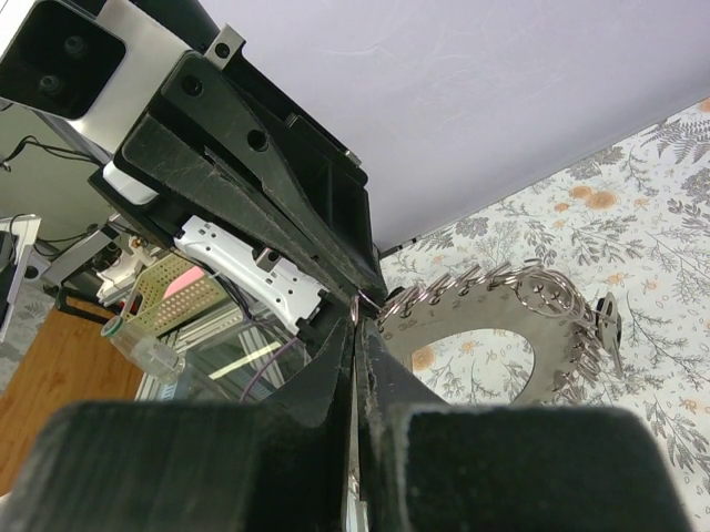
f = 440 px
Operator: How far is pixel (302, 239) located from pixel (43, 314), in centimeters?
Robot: 245.7 cm
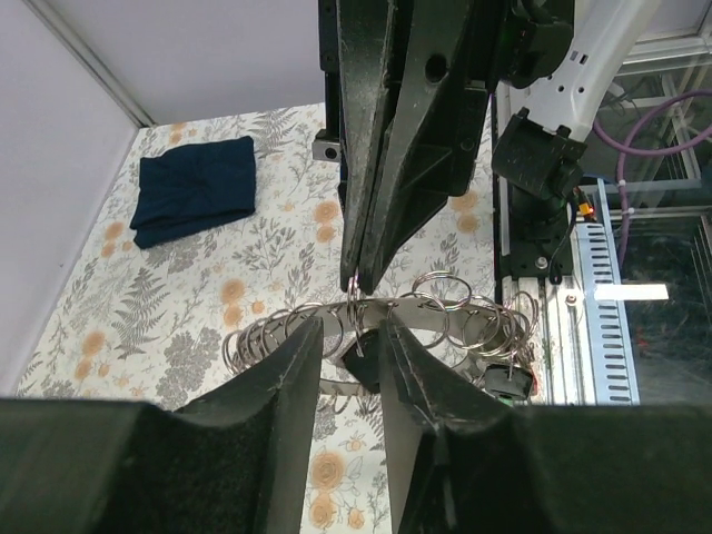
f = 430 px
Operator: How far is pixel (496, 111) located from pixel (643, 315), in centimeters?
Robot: 36.6 cm
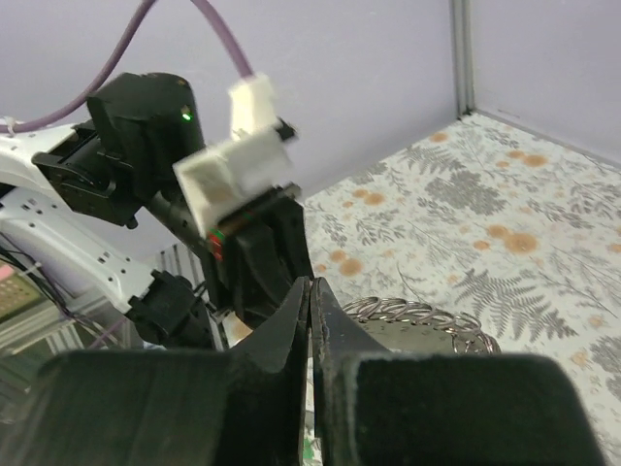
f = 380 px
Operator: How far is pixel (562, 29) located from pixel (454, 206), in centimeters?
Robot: 34.0 cm
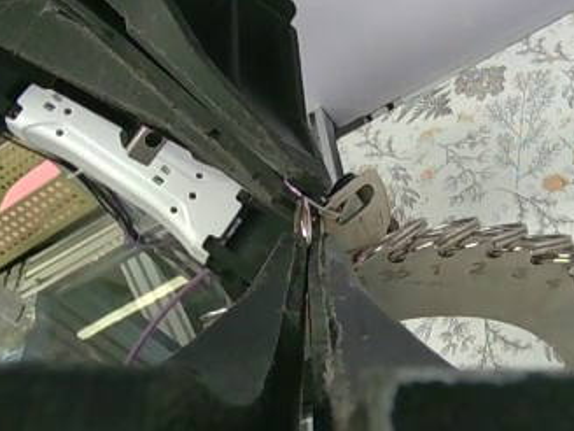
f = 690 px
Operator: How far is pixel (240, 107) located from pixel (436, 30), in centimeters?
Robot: 68.2 cm
